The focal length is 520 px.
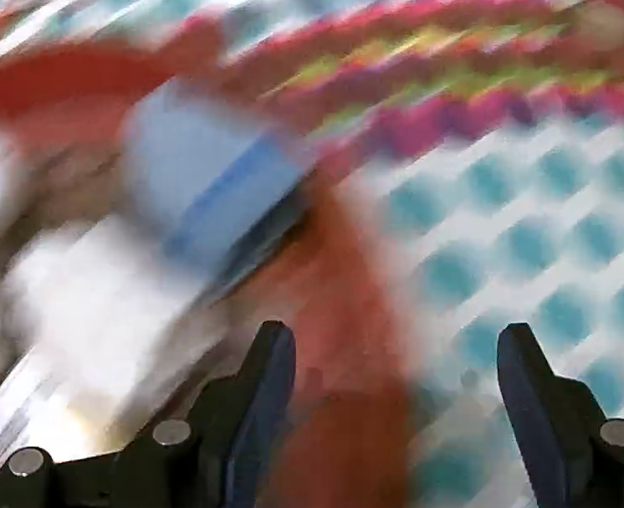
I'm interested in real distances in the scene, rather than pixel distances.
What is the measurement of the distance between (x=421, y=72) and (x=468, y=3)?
0.194ft

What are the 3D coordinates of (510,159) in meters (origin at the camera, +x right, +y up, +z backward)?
(0.089, 0.042, -0.215)

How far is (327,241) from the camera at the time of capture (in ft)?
0.658

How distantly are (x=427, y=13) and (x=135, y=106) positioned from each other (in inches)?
6.33

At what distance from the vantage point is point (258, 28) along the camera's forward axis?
0.820 ft

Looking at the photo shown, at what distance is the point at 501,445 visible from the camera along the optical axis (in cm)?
17.4

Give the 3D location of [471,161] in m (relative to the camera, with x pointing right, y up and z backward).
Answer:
(0.070, 0.040, -0.216)

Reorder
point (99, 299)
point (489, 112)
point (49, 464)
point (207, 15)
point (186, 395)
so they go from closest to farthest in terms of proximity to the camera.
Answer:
point (49, 464)
point (99, 299)
point (186, 395)
point (489, 112)
point (207, 15)

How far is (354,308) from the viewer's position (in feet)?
0.634

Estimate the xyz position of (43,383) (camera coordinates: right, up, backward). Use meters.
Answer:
(-0.099, -0.049, -0.166)

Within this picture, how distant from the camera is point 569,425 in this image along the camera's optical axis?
0.076m

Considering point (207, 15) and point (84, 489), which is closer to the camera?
point (84, 489)

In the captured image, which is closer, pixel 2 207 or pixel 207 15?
pixel 2 207

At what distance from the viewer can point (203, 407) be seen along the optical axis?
9.2 cm

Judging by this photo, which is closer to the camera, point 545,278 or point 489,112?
point 545,278

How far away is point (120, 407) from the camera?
0.157m

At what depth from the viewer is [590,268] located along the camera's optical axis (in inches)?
7.63

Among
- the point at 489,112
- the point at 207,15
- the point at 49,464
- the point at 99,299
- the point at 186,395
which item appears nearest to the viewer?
the point at 49,464

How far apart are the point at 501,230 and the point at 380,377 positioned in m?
0.086

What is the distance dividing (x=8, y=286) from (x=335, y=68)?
0.595ft

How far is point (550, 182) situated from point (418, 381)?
0.347ft

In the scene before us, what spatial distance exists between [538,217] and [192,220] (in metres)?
0.141

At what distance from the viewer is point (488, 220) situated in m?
0.206
